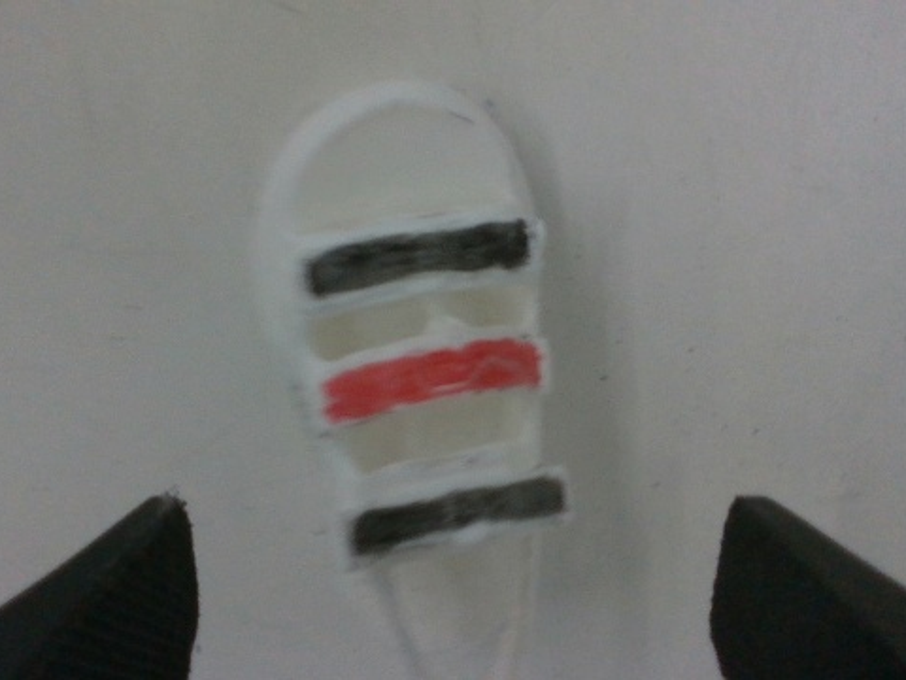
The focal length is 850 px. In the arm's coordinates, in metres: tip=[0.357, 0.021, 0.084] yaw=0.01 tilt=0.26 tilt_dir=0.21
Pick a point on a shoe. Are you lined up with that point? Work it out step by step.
Shoe: pixel (421, 388)
Where the gripper would land: (404, 488)
Gap right in the image ≈ 0.003 m
Gap up in the image ≈ 0.017 m
Image right, in the arm's axes = (cos(yaw), sin(yaw)) = (cos(0.01), sin(0.01)) = (1.000, 0.010)
Image up, in the arm's axes = (-sin(yaw), cos(yaw)) = (-0.010, 1.000)
Move = gap right * image right + gap up * image up = 0.003 * (1.000, 0.010) + 0.017 * (-0.010, 1.000) = (0.003, 0.017) m
Goal = tip + move = (0.357, 0.021) + (0.003, 0.017) = (0.360, 0.038) m
Length of the move = sqrt(0.003^2 + 0.017^2) = 0.017 m
Lined up (within 0.02 m)? 0.017 < 0.02, so yes
